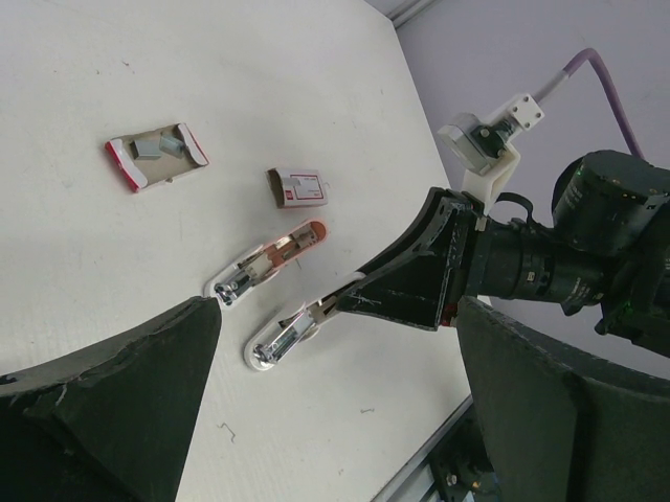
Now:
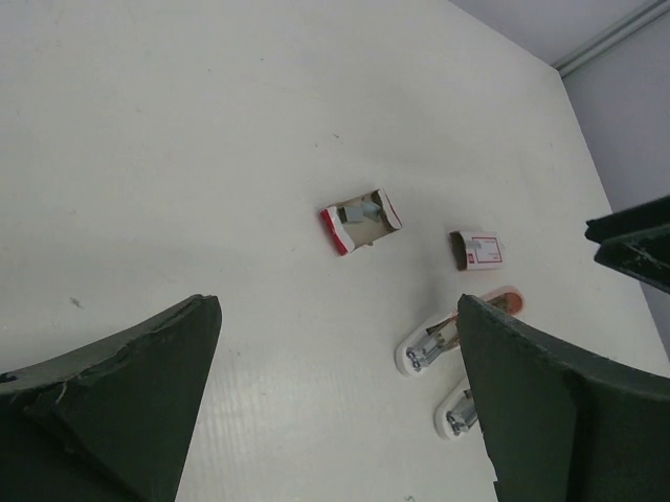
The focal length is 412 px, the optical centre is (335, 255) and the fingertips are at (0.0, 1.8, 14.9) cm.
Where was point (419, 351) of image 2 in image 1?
[228, 285]
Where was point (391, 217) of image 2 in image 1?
[195, 152]
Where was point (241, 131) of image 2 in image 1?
out of view
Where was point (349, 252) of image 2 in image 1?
[140, 189]
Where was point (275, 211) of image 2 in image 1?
[40, 142]
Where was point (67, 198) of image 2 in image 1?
out of view
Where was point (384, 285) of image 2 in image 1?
[188, 222]
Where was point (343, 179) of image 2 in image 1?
[135, 110]
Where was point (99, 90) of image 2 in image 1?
out of view
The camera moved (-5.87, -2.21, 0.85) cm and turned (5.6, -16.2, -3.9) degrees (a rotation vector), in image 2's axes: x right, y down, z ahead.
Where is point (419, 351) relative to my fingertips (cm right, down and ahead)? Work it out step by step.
Same point in image 1: (228, 285)
Lens distortion: small
Without the rotation = (228, 285) rotated by (-5.6, 16.2, 3.9) degrees = (343, 321)
Shift in x = 343 − 419 = -76 px
Pixels from centre = 343 − 335 = 8 px
Depth = (focal length × move right − pixels from centre × move ahead) ÷ shift = (412 × (-5.87) − 8 × 0.85) ÷ (-76) = (-2418.44 − 6.8) ÷ (-76) = -2425.24 ÷ (-76) = 31.9 cm
Right of the camera = (x − centre x) × depth ÷ focal length = (419 − 335) × 31.9 ÷ 412 = 6.5 cm
Down from the camera = (y − centre y) × depth ÷ focal length = (351 − 255) × 31.9 ÷ 412 = 7.4 cm
From the fingertips = (right, down, depth) − fingertips = (6.5, 7.4, 31.9) − (0.0, 1.8, 14.9) = (6.5, 5.6, 17.0) cm
Would the fingertips close on that exact spot? no
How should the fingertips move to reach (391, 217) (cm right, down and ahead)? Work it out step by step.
Same point in image 1: (195, 152)
Lens distortion: small
Without the rotation = (195, 152) rotated by (-5.6, 16.2, 3.9) degrees = (323, 193)
Shift in x = 323 − 391 = -68 px
Pixels from centre = 323 − 335 = -12 px
Depth = (focal length × move right − pixels from centre × move ahead) ÷ shift = (412 × (-5.87) − (-12) × 0.85) ÷ (-68) = (-2418.44 − (-10.2)) ÷ (-68) = -2408.24 ÷ (-68) = 35.4 cm
Right of the camera = (x − centre x) × depth ÷ focal length = (391 − 335) × 35.4 ÷ 412 = 4.8 cm
Down from the camera = (y − centre y) × depth ÷ focal length = (217 − 255) × 35.4 ÷ 412 = -3.3 cm
From the fingertips = (right, down, depth) − fingertips = (4.8, -3.3, 35.4) − (0.0, 1.8, 14.9) = (4.8, -5.1, 20.5) cm
Would the fingertips close on that exact spot? no
